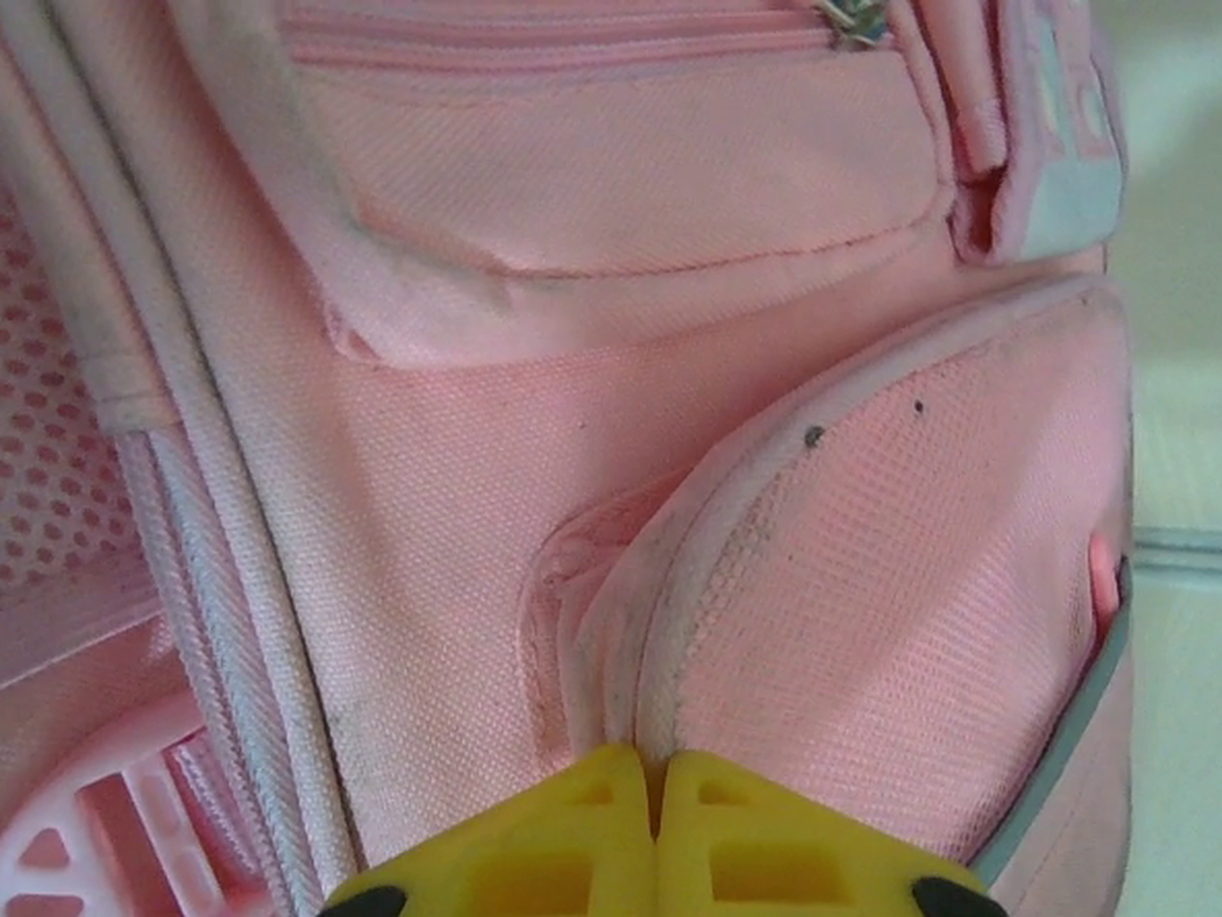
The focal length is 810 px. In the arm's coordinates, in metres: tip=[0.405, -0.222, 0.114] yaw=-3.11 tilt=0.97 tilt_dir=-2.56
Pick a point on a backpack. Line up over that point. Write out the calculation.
Backpack: pixel (504, 387)
Where the gripper would land: (533, 753)
Gap right in the image ~ -0.002 m
Gap up in the image ~ 0.049 m
Image right, in the arm's axes = (cos(yaw), sin(yaw)) = (cos(-3.11), sin(-3.11)) = (-1.000, -0.032)
Image up, in the arm's axes = (-sin(yaw), cos(yaw)) = (0.032, -1.000)
Move = gap right * image right + gap up * image up = -0.002 * (-1.000, -0.032) + 0.049 * (0.032, -1.000) = (0.004, -0.049) m
Target = tip + move = (0.405, -0.222) + (0.004, -0.049) = (0.409, -0.271) m
Distance to move = sqrt(0.004**2 + (-0.049)**2) = 0.049 m
Lined up already (within 0.02 m)? 0.049 >= 0.02, so no
